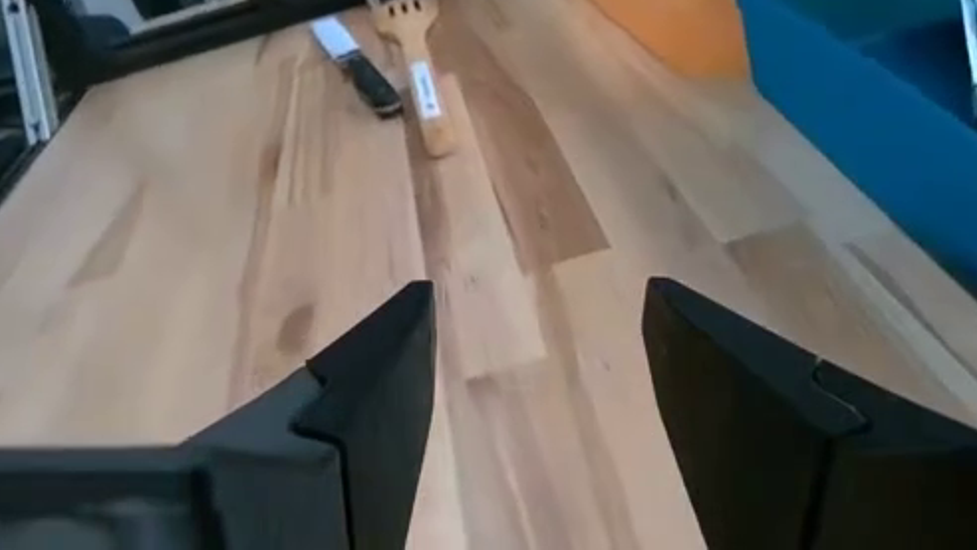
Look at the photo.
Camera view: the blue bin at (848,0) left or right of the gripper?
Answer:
right
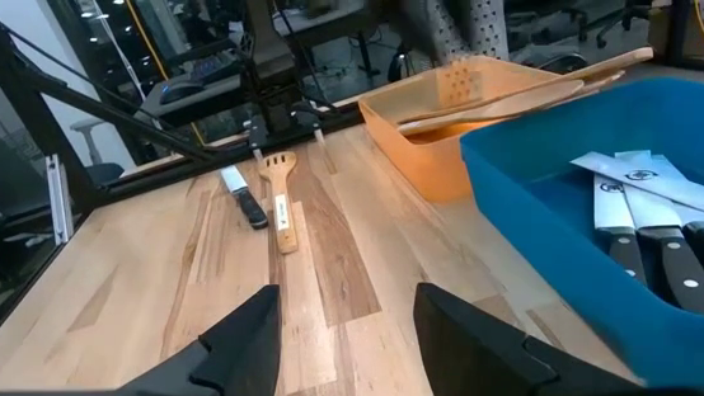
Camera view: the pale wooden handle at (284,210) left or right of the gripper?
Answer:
left
